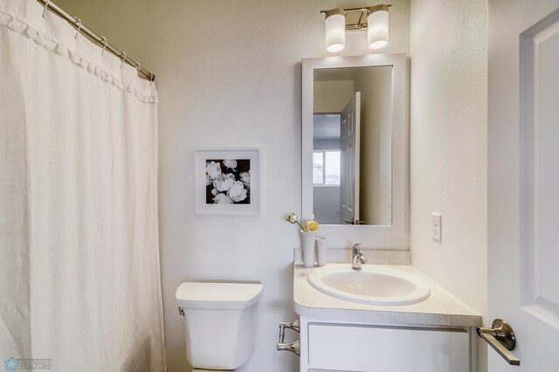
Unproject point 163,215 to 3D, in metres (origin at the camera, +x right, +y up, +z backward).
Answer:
(-0.71, -0.18, -1.45)

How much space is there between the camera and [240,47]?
4.61 ft

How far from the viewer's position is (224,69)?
1413 mm

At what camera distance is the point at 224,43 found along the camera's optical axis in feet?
4.63

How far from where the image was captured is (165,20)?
1.44 metres

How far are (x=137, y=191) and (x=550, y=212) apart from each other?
1.50 meters

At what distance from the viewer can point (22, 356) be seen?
0.75 metres

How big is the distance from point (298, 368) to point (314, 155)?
124 centimetres

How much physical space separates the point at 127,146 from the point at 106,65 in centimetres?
37

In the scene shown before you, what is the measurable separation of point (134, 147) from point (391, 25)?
5.06ft

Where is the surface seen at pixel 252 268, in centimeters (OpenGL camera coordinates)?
(-16, -49, -140)

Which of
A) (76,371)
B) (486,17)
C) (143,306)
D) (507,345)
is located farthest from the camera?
(143,306)

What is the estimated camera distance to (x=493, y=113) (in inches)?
24.6

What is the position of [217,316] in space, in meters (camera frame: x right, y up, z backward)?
(-0.31, -0.65, -1.18)

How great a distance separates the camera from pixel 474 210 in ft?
2.65

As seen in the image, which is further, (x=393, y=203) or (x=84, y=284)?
(x=393, y=203)

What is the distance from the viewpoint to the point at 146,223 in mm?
1342

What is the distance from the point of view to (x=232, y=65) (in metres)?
1.41

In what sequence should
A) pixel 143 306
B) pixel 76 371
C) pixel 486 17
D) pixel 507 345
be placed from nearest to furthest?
pixel 507 345 → pixel 486 17 → pixel 76 371 → pixel 143 306

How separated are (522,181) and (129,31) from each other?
6.51 feet

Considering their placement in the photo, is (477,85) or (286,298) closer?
(477,85)

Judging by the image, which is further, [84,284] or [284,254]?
[284,254]

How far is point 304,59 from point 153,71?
36.4 inches
